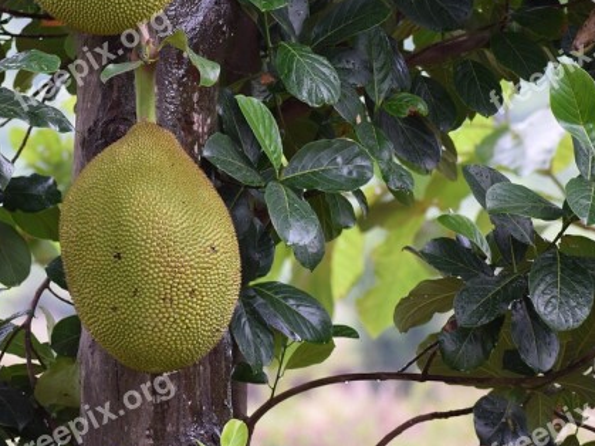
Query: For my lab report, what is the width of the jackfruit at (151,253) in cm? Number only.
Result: 23
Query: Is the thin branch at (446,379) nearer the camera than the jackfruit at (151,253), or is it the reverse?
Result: jackfruit
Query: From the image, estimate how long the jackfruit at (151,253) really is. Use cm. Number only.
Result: 32
